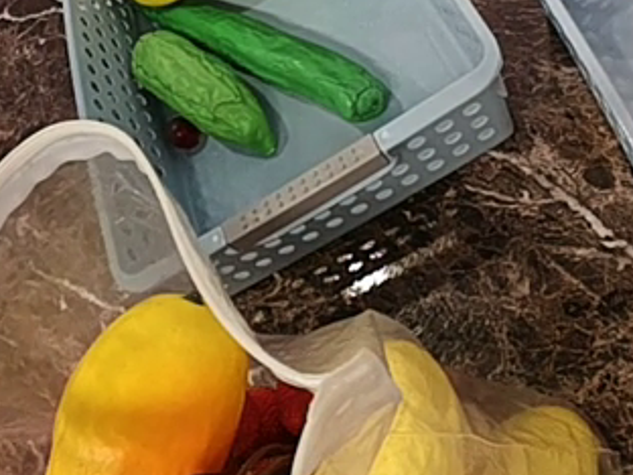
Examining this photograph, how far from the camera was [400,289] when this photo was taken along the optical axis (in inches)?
13.92

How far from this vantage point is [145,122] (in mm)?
430

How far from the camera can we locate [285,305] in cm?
37.9

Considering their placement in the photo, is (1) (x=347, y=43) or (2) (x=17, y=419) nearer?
(2) (x=17, y=419)

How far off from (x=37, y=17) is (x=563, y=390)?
1.740 ft

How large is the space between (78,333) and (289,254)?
0.535ft

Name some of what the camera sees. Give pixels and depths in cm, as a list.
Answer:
- vegetable basket (301,191): 29.6 cm

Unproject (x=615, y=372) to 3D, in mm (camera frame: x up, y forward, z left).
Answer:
(-64, 295, -136)

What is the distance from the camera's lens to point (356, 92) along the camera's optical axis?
363 millimetres

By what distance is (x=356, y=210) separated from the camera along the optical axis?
0.341 meters

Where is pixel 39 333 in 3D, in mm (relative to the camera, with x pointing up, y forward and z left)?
(-31, 199, 83)

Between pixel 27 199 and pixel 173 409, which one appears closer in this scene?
pixel 27 199

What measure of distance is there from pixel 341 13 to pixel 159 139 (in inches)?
5.55

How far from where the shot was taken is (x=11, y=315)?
189 millimetres

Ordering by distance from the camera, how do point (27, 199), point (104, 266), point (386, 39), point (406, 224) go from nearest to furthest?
1. point (27, 199)
2. point (104, 266)
3. point (406, 224)
4. point (386, 39)

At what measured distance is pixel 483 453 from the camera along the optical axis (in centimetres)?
18.9

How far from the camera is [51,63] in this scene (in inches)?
21.25
